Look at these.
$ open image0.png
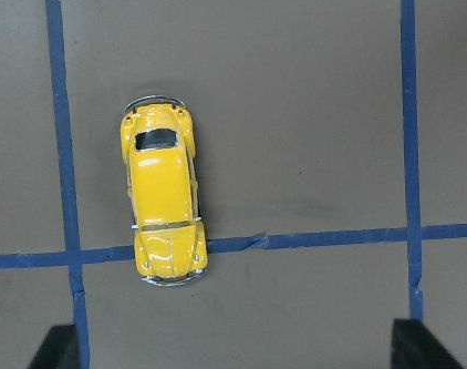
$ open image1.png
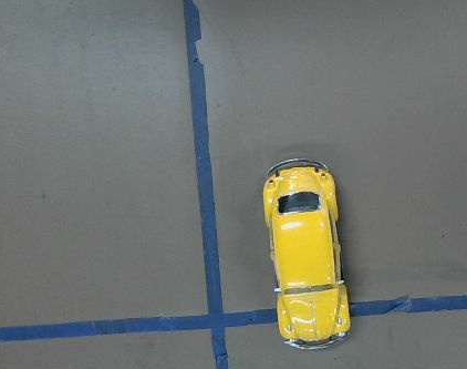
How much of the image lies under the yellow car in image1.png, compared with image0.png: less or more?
less

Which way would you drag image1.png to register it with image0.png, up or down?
up

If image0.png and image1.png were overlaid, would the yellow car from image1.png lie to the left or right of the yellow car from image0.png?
right

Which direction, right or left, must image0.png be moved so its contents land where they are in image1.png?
right

